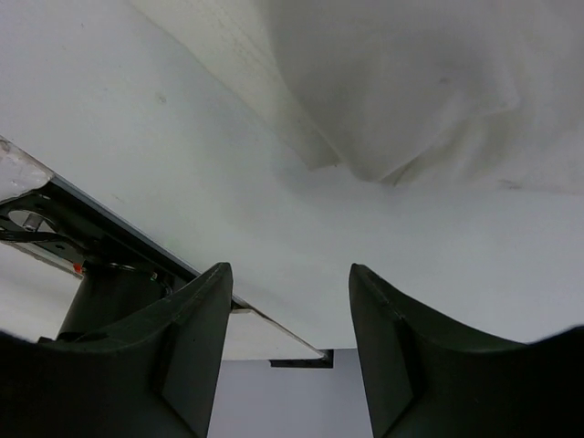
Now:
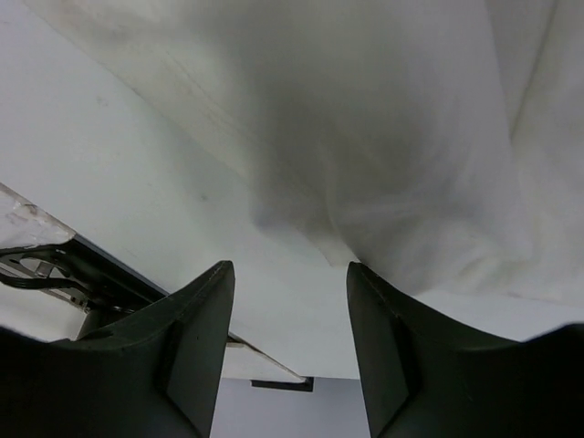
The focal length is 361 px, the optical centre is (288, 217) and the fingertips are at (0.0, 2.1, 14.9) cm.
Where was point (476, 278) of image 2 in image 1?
[464, 160]
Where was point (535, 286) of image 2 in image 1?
[532, 164]
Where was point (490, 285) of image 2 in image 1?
[480, 167]
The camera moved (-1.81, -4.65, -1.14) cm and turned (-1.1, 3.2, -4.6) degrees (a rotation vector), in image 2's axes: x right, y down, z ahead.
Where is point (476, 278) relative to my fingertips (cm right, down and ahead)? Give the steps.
In image 1: (464, 160)
Lens distortion: small
With the camera's turn undone = (464, 160) rotated by (1.1, -3.2, 4.6) degrees = (444, 168)
Parallax in y = 168 − 278 = -110 px
Pixels from centre = 168 − 217 = -49 px
Depth = (focal length × move down − pixels from centre × move ahead) ÷ parallax = (361 × (-4.65) − (-49) × (-1.14)) ÷ (-110) = (-1678.65 − 55.86) ÷ (-110) = -1734.51 ÷ (-110) = 15.8 cm
Right of the camera = (x − centre x) × depth ÷ focal length = (476 − 288) × 15.8 ÷ 361 = 8.2 cm
Down from the camera = (y − centre y) × depth ÷ focal length = (278 − 217) × 15.8 ÷ 361 = 2.7 cm
Offset = (right, down, depth) − fingertips = (8.2, 2.7, 15.8) − (0.0, 2.1, 14.9) = (8.2, 0.6, 0.9) cm
Would closing now pinch that exact spot? no
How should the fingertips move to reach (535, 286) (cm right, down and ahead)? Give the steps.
In image 1: (532, 164)
Lens distortion: small
With the camera's turn undone = (532, 164) rotated by (1.1, -3.2, 4.6) degrees = (508, 177)
Parallax in y = 177 − 286 = -109 px
Pixels from centre = 177 − 217 = -40 px
Depth = (focal length × move down − pixels from centre × move ahead) ÷ parallax = (361 × (-4.65) − (-40) × (-1.14)) ÷ (-109) = (-1678.65 − 45.6) ÷ (-109) = -1724.25 ÷ (-109) = 15.8 cm
Right of the camera = (x − centre x) × depth ÷ focal length = (535 − 288) × 15.8 ÷ 361 = 10.8 cm
Down from the camera = (y − centre y) × depth ÷ focal length = (286 − 217) × 15.8 ÷ 361 = 3.0 cm
Offset = (right, down, depth) − fingertips = (10.8, 3.0, 15.8) − (0.0, 2.1, 14.9) = (10.8, 0.9, 0.9) cm
Would closing now pinch that exact spot? no
